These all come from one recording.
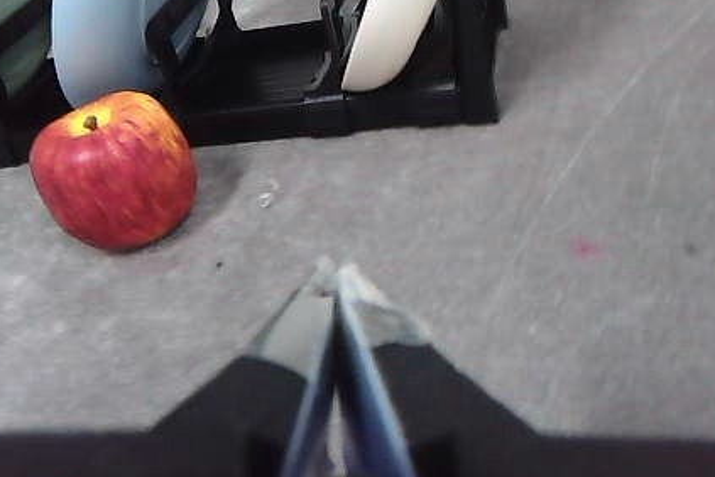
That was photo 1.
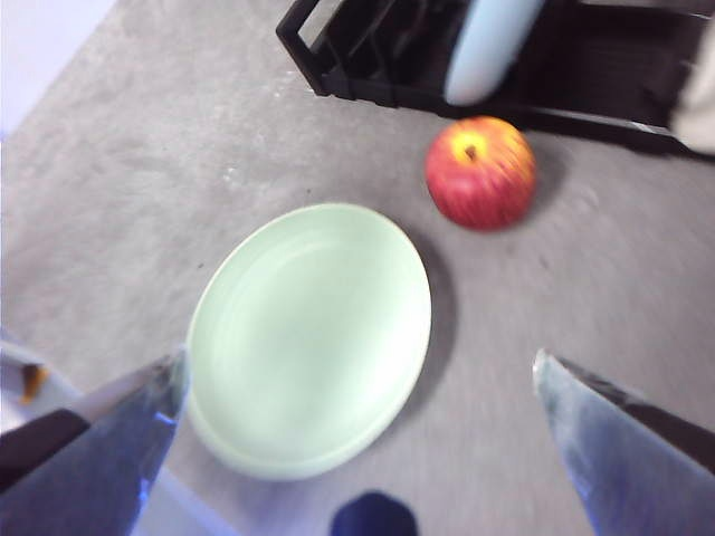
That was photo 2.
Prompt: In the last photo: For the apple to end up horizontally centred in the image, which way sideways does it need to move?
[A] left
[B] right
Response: A

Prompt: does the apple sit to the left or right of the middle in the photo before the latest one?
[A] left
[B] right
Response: A

